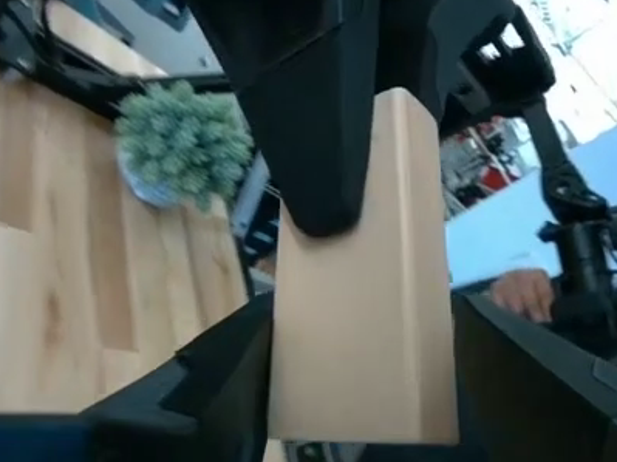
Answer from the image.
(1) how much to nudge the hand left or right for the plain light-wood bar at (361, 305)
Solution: 5 mm to the left
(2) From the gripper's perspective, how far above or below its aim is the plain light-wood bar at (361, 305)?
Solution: 14 mm up
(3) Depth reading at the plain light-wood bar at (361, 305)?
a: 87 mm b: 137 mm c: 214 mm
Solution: a: 87 mm
